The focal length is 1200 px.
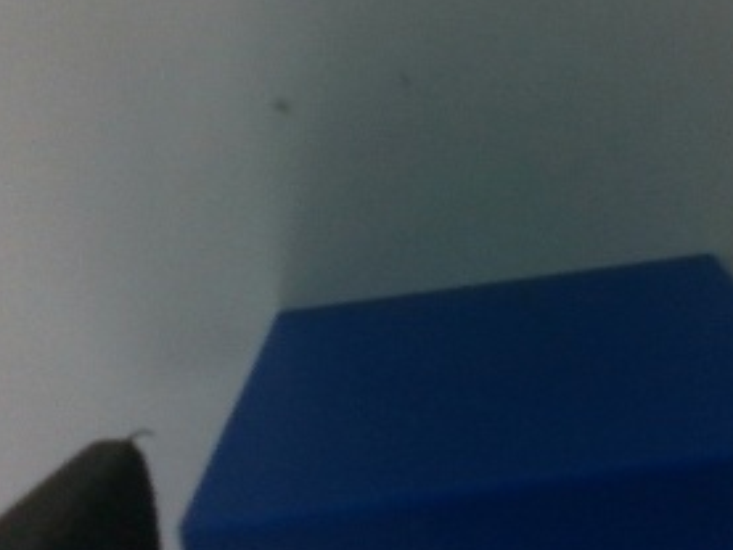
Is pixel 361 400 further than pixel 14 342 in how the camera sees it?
No

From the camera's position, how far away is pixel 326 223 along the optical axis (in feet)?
0.488

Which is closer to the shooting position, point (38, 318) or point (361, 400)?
point (361, 400)

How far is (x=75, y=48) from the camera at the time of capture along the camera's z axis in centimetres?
14.6

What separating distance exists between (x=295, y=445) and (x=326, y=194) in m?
0.041

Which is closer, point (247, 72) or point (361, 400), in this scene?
point (361, 400)

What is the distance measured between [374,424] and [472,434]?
0.011 m

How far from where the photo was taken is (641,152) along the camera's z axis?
0.144 meters

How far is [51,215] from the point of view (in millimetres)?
150

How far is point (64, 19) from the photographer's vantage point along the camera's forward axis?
145mm

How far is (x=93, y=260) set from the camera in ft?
0.497

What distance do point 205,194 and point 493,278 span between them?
37 mm

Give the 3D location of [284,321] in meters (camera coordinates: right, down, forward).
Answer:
(-0.010, 0.006, 0.153)

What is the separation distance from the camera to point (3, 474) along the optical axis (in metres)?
0.159

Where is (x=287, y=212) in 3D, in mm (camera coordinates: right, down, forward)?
(-10, -8, 148)

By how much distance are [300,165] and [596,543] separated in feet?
0.210

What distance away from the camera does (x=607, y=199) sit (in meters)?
0.145

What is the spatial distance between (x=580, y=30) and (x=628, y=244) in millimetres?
27

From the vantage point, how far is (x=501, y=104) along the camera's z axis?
144mm

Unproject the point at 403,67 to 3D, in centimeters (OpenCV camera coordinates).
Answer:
(0.4, -2.5, 14.4)
